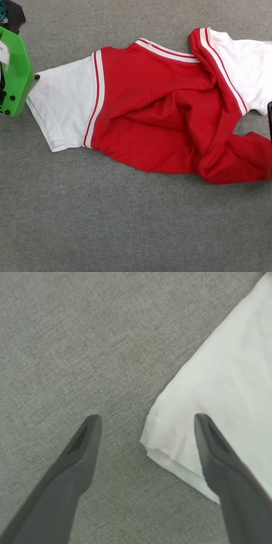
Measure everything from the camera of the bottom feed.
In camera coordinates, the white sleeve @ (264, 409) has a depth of 130 millimetres.
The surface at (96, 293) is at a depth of 144 millimetres.
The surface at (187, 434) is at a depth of 133 millimetres.
